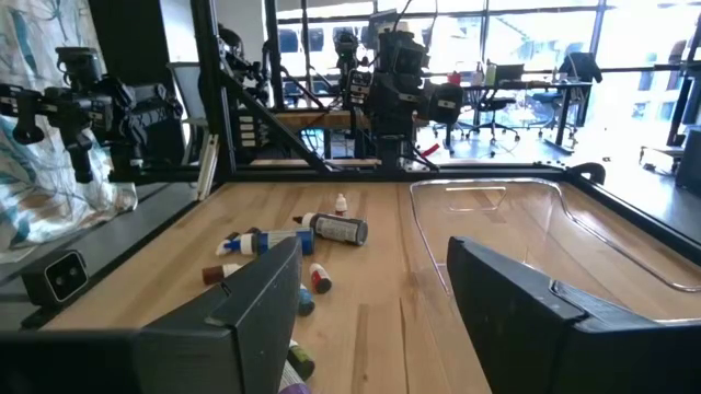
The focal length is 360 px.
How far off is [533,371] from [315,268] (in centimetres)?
36.3

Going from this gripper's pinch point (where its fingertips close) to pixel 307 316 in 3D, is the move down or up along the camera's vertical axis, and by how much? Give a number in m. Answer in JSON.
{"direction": "down", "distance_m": 0.104}

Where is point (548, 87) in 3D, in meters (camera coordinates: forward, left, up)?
(3.424, -1.922, 1.065)

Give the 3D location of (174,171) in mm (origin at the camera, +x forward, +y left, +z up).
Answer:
(789, 388, 57)

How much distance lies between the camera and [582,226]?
0.54m

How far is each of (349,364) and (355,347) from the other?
0.02 meters

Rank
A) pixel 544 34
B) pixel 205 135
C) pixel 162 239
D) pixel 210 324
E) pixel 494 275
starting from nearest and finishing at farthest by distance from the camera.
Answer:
pixel 210 324 → pixel 494 275 → pixel 162 239 → pixel 205 135 → pixel 544 34

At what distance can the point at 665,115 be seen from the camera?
339.4 cm

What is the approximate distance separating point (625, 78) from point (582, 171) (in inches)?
140.35

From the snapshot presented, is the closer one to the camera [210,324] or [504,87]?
[210,324]

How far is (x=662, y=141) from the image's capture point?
3.39 m

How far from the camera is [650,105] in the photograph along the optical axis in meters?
3.40

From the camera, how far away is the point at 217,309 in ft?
0.21

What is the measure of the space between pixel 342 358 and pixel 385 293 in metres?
0.10

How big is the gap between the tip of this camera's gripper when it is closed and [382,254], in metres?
0.37

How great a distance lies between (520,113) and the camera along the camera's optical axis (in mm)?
3567

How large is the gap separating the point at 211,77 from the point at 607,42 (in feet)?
12.91

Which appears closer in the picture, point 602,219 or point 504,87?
point 602,219

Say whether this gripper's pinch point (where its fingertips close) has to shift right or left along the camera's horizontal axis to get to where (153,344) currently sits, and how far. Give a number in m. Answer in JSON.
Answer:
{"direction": "left", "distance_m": 0.031}

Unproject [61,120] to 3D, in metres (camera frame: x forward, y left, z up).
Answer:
(0.619, 0.504, 0.134)

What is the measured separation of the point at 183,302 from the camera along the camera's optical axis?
0.39 metres

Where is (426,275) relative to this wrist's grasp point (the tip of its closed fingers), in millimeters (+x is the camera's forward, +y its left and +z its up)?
(318, -82, -75)

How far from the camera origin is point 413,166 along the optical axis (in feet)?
2.57

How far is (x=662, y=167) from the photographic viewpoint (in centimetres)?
330.1

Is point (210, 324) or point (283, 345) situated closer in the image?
point (210, 324)

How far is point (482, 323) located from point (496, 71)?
376.6 centimetres

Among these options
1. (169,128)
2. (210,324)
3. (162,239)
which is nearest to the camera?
(210,324)
